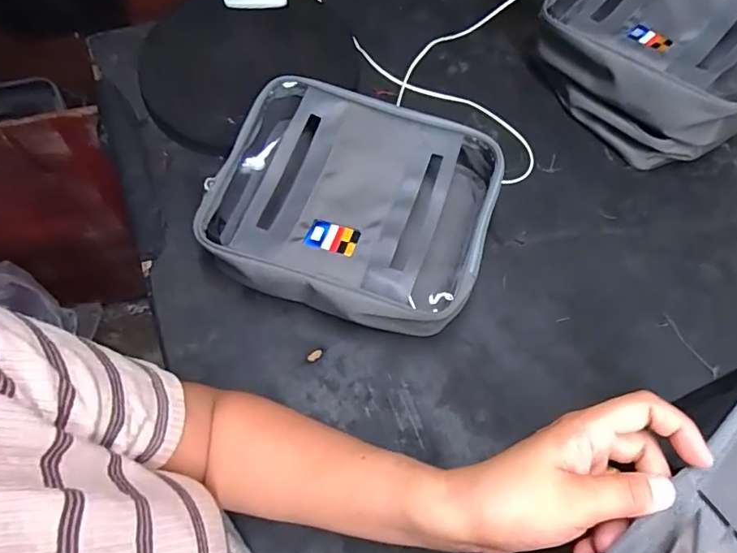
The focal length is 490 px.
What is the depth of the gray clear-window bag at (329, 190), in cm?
51.9
